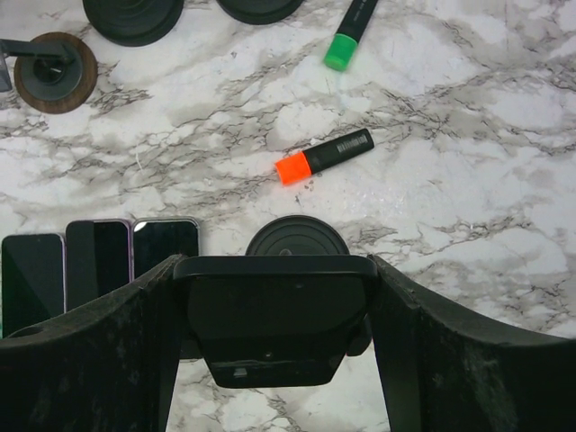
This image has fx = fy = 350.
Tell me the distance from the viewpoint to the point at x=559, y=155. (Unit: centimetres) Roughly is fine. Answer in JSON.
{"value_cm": 37}
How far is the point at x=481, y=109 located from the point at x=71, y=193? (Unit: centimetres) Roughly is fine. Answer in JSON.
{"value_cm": 46}
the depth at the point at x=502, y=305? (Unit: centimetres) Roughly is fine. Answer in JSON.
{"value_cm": 37}
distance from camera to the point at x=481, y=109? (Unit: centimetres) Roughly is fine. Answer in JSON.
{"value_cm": 38}
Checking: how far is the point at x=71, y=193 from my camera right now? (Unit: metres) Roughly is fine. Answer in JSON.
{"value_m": 0.39}
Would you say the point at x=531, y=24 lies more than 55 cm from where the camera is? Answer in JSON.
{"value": false}
